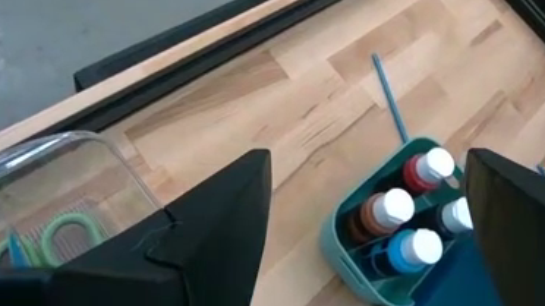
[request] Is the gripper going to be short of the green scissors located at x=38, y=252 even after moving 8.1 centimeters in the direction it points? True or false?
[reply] True
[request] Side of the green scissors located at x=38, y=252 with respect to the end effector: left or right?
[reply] Left
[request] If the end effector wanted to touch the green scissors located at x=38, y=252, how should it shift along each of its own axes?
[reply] Left: 22.5 centimeters, then down: 18.1 centimeters, then forward: 18.8 centimeters
